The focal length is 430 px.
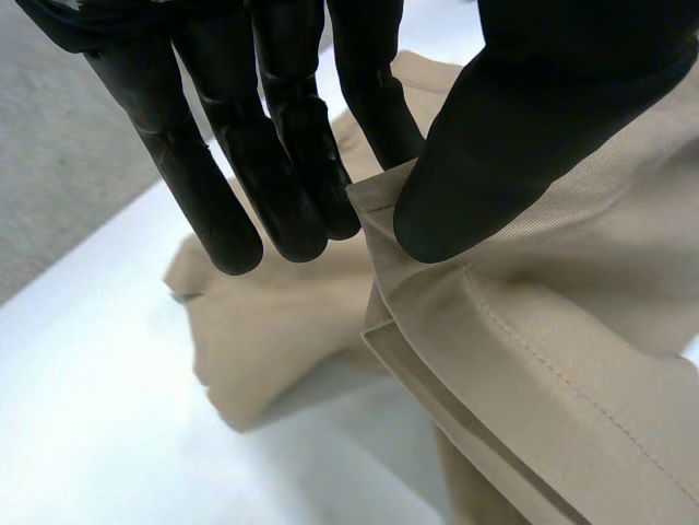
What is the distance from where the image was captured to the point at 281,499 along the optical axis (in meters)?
0.24

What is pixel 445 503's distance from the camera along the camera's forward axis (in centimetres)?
20.3

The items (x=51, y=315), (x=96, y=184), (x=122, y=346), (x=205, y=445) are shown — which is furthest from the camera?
(x=96, y=184)

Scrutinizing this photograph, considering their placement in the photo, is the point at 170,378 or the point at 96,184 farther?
the point at 96,184

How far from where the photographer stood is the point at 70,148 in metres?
0.59

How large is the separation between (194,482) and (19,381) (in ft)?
0.93

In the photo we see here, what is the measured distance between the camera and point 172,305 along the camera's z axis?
1.342ft

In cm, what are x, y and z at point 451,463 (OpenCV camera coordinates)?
(5.1, 9.9, 21.5)

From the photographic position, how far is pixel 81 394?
370mm

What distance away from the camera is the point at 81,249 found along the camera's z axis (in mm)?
622

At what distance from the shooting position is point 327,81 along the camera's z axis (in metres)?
0.67

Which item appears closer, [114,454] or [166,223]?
[114,454]

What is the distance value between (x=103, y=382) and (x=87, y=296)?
0.17 meters

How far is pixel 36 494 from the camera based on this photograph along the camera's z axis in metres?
0.31

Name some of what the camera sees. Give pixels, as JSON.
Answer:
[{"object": "tan cloth", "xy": [546, 362]}]

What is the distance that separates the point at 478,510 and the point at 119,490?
232 millimetres

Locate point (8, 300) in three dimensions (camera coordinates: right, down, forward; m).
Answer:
(-0.486, 0.048, 0.603)

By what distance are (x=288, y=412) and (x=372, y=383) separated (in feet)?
0.19
